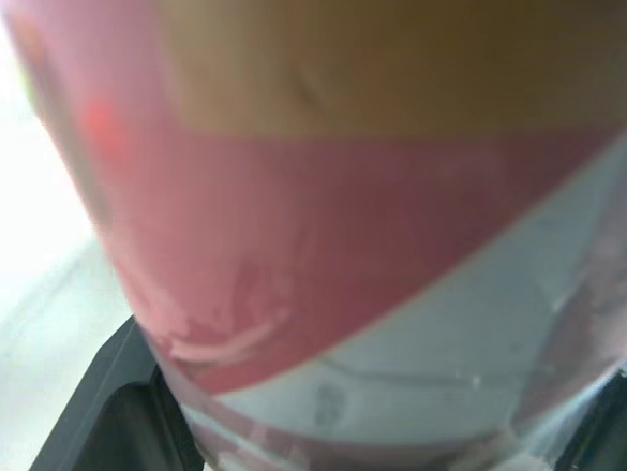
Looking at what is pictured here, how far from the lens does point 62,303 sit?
0.19 metres

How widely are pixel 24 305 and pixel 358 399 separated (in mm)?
192

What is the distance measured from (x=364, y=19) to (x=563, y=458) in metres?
0.07

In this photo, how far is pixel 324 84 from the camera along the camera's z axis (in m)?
0.04

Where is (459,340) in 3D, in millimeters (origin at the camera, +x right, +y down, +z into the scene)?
(19, 14, 54)

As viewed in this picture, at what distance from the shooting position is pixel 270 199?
0.159ft

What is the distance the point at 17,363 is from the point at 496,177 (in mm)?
192

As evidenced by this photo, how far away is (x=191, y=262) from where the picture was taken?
0.06 metres

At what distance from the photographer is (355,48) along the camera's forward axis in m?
0.04

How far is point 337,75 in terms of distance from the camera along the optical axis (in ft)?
0.14

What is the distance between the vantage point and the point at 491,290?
0.05 m

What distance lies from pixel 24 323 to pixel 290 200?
0.614 feet

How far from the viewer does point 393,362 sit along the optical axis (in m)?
0.06

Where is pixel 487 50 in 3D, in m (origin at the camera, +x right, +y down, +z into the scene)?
(0.018, -0.019, 0.044)

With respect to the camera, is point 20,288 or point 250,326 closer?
point 250,326

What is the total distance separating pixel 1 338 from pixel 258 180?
7.39 inches

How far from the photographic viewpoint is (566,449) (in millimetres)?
66

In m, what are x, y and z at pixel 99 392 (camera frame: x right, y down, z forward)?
(-0.031, 0.023, 0.061)

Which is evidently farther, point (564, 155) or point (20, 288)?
point (20, 288)

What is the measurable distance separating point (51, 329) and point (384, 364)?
0.570ft

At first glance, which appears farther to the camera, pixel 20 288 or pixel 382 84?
pixel 20 288
